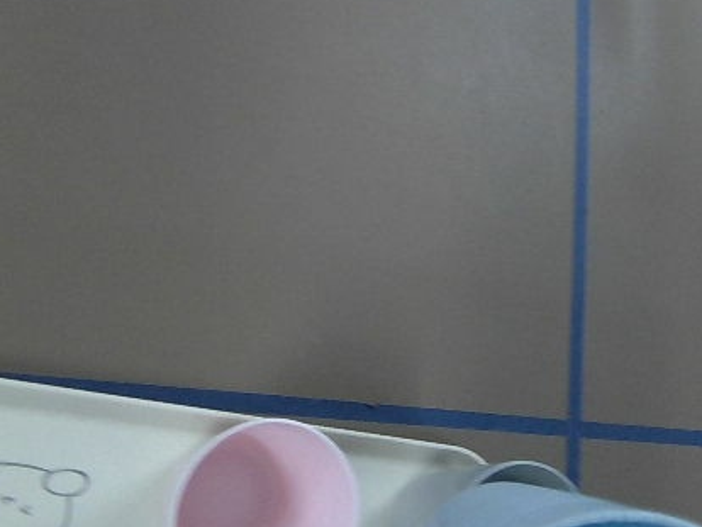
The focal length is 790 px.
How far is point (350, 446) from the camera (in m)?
0.431
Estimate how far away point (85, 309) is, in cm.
37.9
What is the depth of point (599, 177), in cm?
54.8
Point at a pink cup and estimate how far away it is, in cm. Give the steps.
Pixel: (268, 497)
Endpoints: (172, 519), (358, 519)
Size in the image = 358 - 172 = 186 px
Real size ≈ 8.9 cm
Distance from the camera = focal length * real size / size in the image = 790 * 8.9 / 186 = 37.8 cm
